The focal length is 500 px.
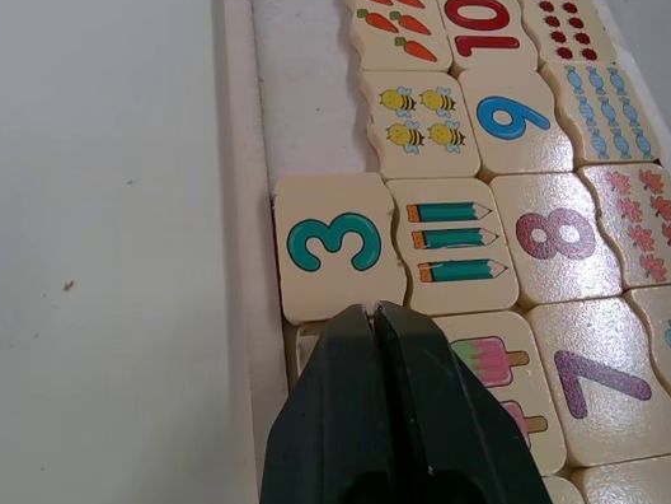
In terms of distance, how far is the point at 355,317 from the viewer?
0.09 m

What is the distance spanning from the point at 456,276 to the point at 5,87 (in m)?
0.12

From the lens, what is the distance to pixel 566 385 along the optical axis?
11.1 centimetres

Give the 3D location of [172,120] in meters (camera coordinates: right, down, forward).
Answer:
(-0.042, -0.034, 0.130)

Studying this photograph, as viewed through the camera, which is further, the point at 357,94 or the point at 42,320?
the point at 357,94

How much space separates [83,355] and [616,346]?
0.389ft

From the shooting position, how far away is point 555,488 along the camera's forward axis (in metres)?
0.10

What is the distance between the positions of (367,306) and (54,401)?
0.07 m

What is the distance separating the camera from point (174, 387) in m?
0.10

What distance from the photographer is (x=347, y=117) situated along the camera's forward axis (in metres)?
0.14

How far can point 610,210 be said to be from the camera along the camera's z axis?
134mm

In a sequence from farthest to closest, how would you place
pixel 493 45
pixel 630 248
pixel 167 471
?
pixel 493 45
pixel 630 248
pixel 167 471

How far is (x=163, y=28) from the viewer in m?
0.14

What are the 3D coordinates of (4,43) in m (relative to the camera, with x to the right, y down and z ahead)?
(-0.088, -0.055, 0.132)

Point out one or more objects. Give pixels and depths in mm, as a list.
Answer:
- pencil picture tile (455, 239): 123 mm

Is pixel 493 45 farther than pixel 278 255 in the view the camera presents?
Yes

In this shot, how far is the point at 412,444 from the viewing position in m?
0.06

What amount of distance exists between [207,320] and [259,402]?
21 mm
